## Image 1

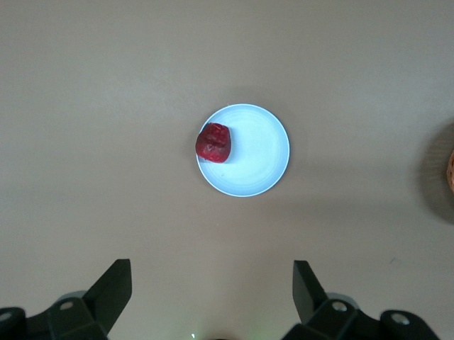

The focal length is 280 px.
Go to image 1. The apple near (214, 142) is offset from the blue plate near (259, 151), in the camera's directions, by 0.094 metres left, 0.015 metres up and 0.056 metres back.
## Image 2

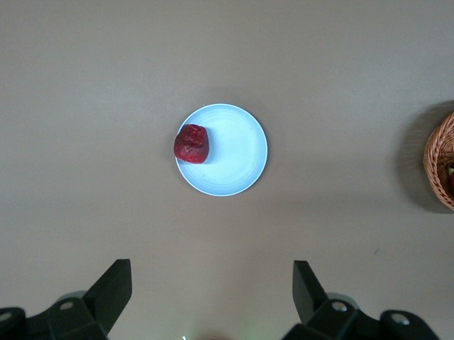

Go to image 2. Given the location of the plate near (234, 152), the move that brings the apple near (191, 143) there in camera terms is 0.087 metres right, 0.012 metres down and 0.059 metres forward.
